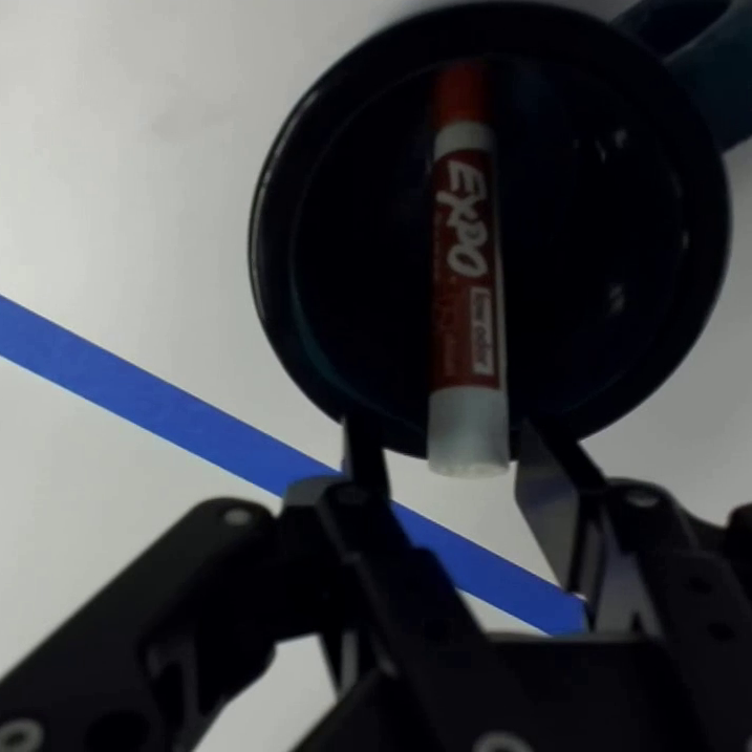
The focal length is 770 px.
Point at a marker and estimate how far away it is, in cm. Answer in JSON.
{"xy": [467, 258], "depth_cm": 17.7}
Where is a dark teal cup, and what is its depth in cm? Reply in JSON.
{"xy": [707, 217], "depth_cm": 16.3}
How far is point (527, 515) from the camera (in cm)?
16.2
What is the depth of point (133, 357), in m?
0.283
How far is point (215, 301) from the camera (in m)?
0.270
